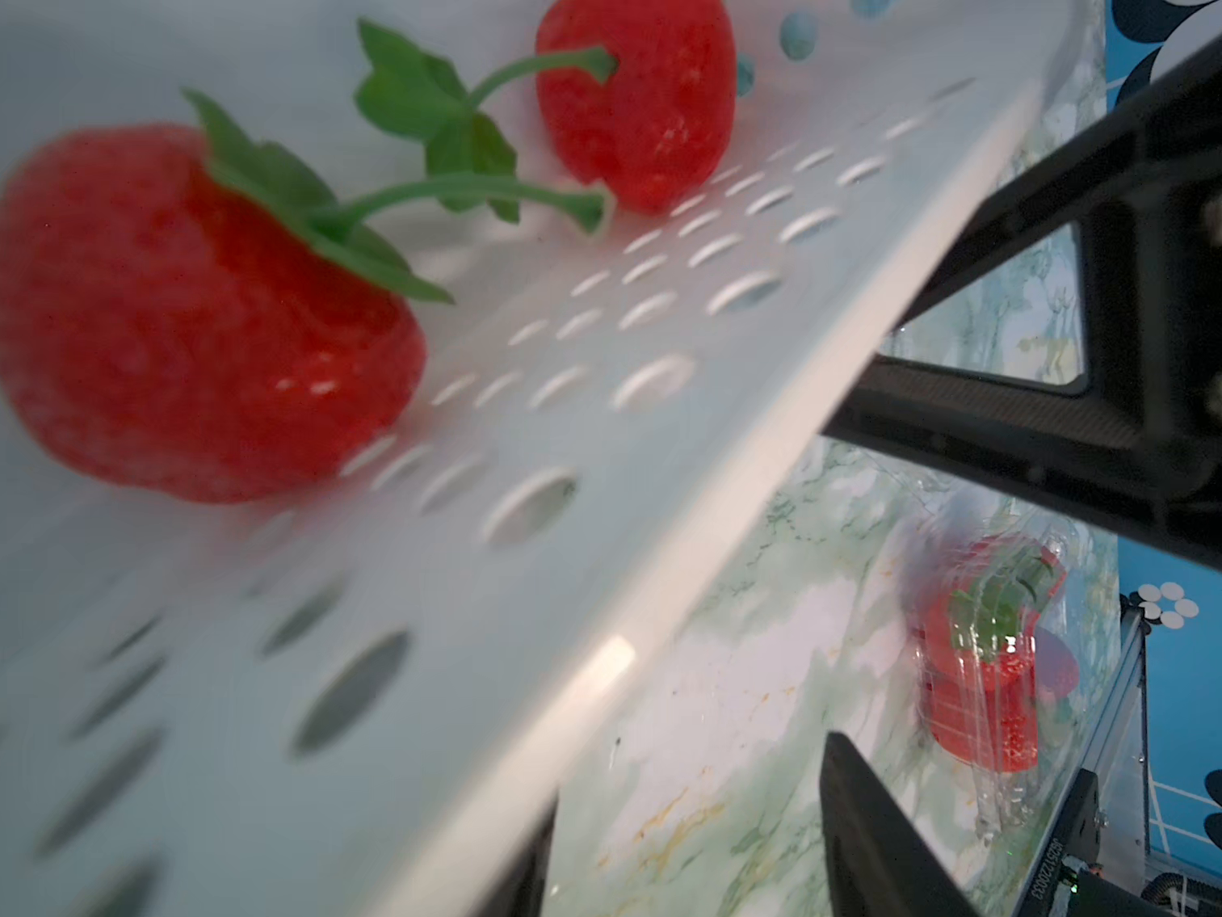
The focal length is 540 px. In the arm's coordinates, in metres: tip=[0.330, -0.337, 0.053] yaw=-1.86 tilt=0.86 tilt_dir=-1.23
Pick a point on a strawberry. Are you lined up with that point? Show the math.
Strawberry: at (640, 132)
Where the gripper would land, going straight down: (562, 694)
Error right in the picture ~ -0.001 m
Error up in the picture ~ 0.107 m
Picture right, in the arm's axes = (cos(yaw), sin(yaw)) = (cos(-1.86), sin(-1.86)) = (-0.285, -0.958)
Picture up, in the arm's axes = (-sin(yaw), cos(yaw)) = (0.958, -0.285)
Move = error right * picture right + error up * picture up = -0.001 * (-0.285, -0.958) + 0.107 * (0.958, -0.285) = (0.103, -0.030) m
Target = tip + move = (0.330, -0.337) + (0.103, -0.030) = (0.433, -0.367) m
Distance to move = sqrt(0.103**2 + (-0.030)**2) = 0.107 m
Lined up (within 0.02 m)? 0.107 >= 0.02, so no
